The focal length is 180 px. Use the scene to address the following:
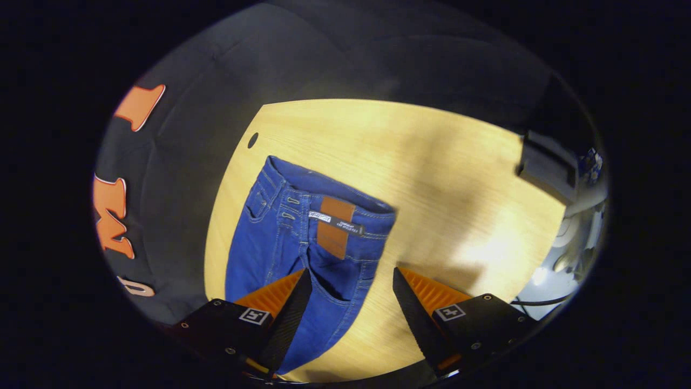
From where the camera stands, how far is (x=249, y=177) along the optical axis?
38.3 cm

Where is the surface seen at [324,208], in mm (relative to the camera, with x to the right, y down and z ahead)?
(-23, 11, 179)

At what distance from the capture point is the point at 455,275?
12.5 centimetres

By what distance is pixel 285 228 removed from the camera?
220 mm

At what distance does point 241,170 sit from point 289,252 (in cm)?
36.0

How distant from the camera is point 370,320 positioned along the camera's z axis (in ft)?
0.504

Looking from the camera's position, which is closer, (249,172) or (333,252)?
(333,252)

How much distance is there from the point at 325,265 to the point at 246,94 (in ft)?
2.129

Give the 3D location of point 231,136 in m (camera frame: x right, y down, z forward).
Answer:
(-0.413, -0.252, 0.484)

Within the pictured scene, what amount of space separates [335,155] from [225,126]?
50.0cm

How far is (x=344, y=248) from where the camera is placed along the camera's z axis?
15.9cm

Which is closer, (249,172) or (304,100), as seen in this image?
(304,100)

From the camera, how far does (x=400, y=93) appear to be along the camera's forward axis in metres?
0.563

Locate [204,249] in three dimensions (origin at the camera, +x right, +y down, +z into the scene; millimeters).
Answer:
(-654, 266, 563)

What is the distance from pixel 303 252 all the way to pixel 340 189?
0.325 ft

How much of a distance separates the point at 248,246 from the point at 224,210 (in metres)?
0.245

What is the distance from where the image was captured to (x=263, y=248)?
267 mm

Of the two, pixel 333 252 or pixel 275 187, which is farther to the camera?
pixel 275 187

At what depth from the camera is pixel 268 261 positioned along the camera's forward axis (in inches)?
9.78

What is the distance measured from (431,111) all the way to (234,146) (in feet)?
2.063

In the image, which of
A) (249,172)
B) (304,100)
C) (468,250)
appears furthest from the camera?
(249,172)

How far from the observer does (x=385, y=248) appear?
170mm

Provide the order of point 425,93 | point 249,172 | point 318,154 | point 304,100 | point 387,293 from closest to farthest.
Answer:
1. point 387,293
2. point 318,154
3. point 304,100
4. point 249,172
5. point 425,93
